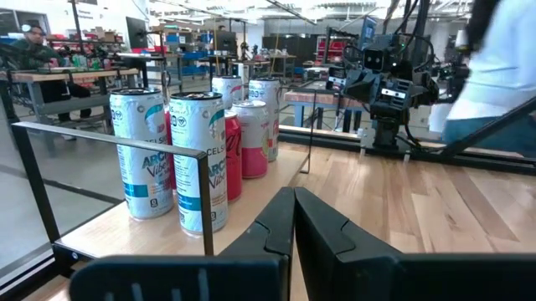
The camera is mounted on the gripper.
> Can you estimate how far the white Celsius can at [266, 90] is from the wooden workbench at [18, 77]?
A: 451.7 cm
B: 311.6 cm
B: 311.6 cm
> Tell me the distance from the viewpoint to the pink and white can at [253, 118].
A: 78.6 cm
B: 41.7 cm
B: 41.7 cm
